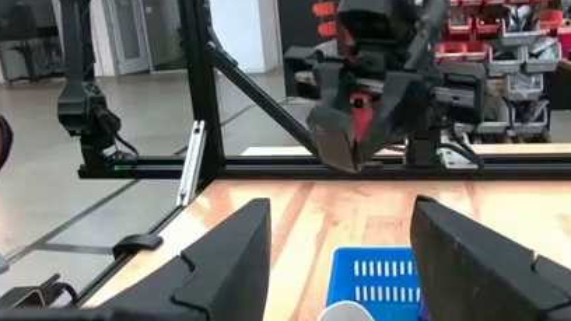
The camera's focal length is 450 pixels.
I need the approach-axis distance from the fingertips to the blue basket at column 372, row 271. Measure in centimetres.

Around 24.9 centimetres.

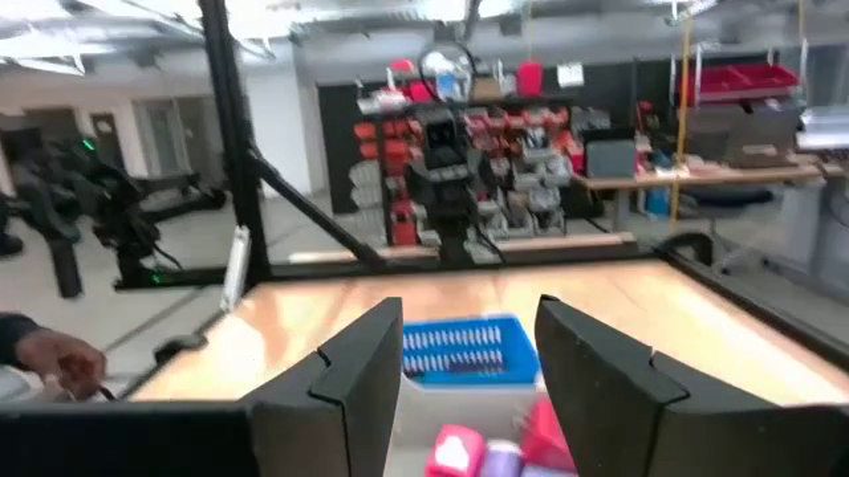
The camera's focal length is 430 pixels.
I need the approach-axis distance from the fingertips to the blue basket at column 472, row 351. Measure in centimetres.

Around 27.6 centimetres.

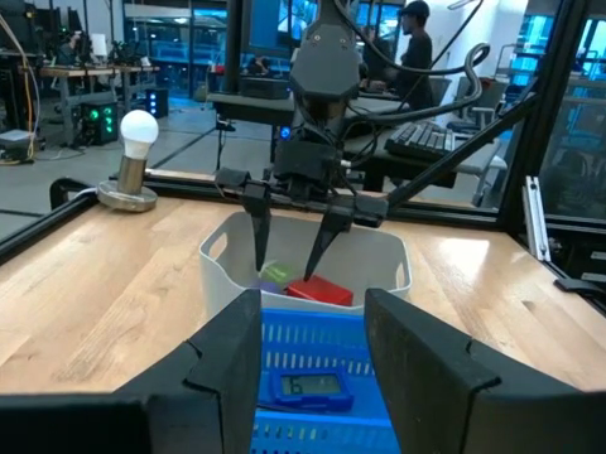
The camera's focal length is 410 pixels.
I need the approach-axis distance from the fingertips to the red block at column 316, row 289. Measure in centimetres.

Around 28.9 centimetres.

